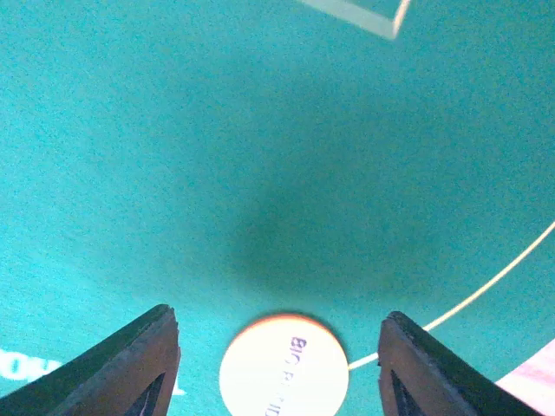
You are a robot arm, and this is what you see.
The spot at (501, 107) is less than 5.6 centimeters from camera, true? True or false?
False
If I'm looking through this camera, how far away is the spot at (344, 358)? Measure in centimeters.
Approx. 13.1 centimeters
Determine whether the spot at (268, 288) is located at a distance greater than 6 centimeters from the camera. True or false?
True
